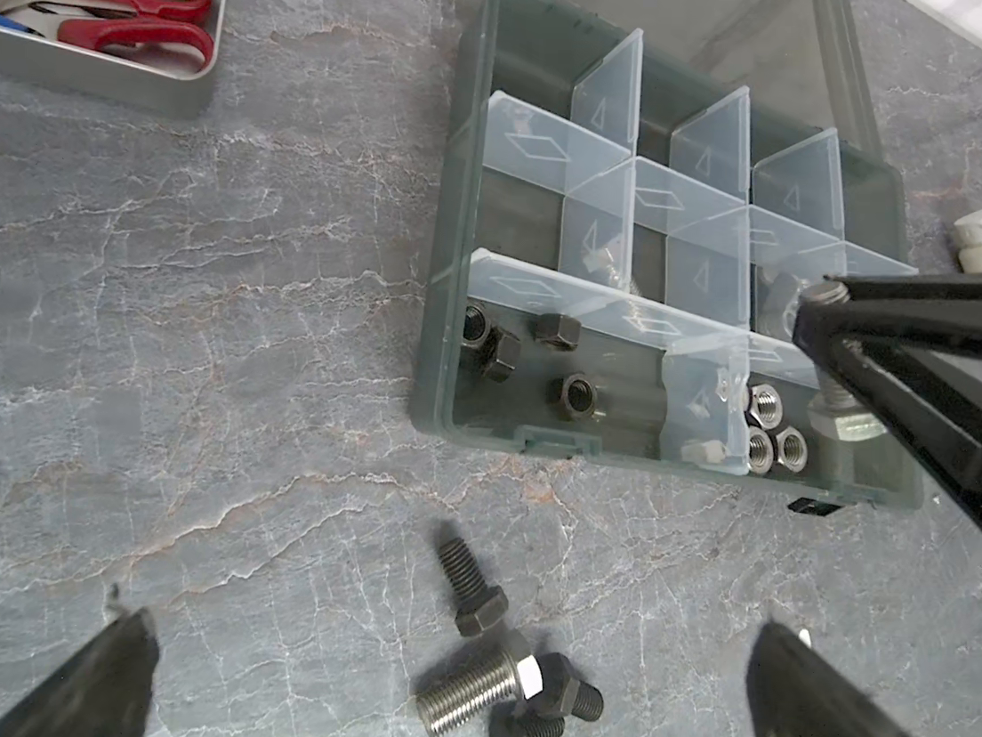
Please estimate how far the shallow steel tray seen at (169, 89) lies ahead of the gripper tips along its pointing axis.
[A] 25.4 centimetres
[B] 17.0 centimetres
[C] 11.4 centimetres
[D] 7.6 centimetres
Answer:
[B] 17.0 centimetres
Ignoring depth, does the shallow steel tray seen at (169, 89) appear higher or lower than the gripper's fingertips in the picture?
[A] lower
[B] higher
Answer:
[B] higher
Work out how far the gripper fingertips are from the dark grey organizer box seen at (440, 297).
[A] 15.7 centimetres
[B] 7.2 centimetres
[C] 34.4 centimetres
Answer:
[A] 15.7 centimetres
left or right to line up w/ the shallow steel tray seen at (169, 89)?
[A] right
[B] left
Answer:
[B] left
